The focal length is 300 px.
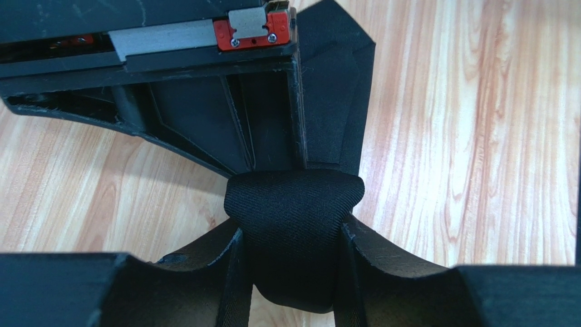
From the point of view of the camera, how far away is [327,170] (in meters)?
0.12

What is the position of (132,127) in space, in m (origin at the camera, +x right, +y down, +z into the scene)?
(-0.059, -0.014, 0.107)

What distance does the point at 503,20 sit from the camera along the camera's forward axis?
19.4 centimetres

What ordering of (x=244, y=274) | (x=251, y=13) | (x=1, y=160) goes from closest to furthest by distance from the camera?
(x=251, y=13) → (x=244, y=274) → (x=1, y=160)

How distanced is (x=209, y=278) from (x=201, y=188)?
108 mm

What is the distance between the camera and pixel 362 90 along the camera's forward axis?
176 mm

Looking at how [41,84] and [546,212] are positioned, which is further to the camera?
[546,212]

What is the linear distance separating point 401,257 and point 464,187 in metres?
0.12

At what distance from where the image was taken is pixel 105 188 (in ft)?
0.52

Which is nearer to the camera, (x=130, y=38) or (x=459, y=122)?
(x=130, y=38)

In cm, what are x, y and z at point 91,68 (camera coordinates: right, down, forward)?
(-6.2, -3.0, 8.9)

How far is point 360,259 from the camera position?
0.07 m

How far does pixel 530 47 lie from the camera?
0.19 meters

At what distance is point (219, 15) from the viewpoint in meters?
0.07

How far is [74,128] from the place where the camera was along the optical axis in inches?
6.40

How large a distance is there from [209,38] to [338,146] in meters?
0.10

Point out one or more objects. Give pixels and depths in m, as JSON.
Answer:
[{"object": "bench", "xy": [478, 136], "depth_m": 0.178}]

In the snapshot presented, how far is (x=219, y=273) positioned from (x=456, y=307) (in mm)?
48
